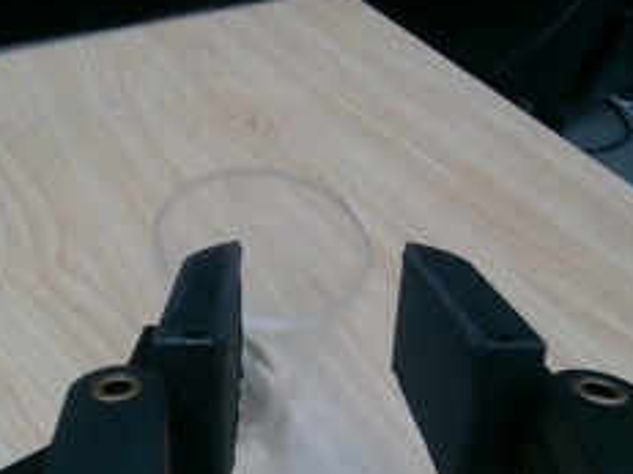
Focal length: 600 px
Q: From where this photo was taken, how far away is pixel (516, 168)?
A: Approximately 414 millimetres
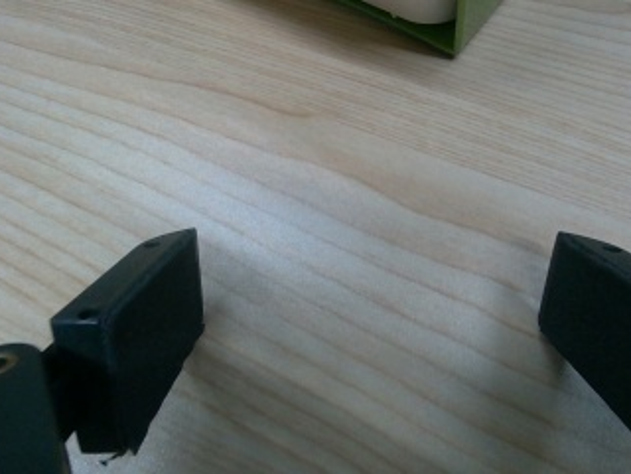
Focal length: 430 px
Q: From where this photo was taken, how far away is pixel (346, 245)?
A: Approximately 110 millimetres
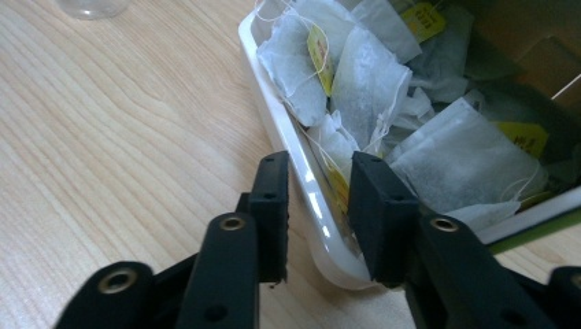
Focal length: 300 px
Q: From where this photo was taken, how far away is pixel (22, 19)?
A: Approximately 208 millimetres
